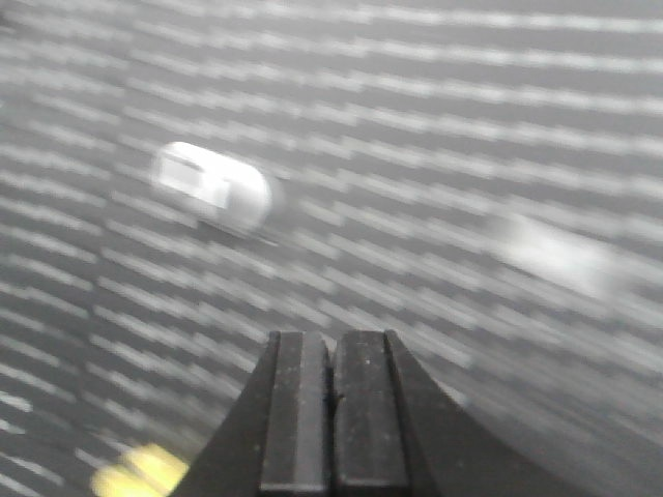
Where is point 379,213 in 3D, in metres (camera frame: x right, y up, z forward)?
(0.022, 0.009, 0.223)

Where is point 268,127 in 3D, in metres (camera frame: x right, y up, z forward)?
(-0.029, 0.051, 0.247)

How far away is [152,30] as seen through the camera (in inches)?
10.97

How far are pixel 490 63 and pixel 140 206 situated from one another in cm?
18.2

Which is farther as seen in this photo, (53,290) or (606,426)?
(53,290)

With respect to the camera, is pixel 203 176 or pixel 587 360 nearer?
pixel 587 360

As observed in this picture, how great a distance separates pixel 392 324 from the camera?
0.230 m

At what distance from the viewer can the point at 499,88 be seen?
0.214 m

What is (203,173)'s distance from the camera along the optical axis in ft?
0.814

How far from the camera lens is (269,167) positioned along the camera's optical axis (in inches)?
9.61

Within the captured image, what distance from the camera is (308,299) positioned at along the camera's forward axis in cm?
23.7

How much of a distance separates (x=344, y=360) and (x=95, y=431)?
0.228 metres

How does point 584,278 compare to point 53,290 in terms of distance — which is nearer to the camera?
point 584,278

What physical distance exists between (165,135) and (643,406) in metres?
0.248

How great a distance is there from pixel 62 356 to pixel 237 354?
0.098 metres

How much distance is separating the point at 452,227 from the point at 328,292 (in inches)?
2.43

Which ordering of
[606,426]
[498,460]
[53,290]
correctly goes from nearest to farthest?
[498,460]
[606,426]
[53,290]

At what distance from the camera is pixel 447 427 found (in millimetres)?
75

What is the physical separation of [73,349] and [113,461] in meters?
0.063

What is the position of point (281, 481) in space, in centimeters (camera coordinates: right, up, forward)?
(-0.6, -3.2, 6.7)

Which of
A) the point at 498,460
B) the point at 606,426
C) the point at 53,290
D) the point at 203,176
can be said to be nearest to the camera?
the point at 498,460

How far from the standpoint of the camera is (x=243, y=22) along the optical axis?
0.857 feet

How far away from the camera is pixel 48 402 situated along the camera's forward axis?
0.911 ft
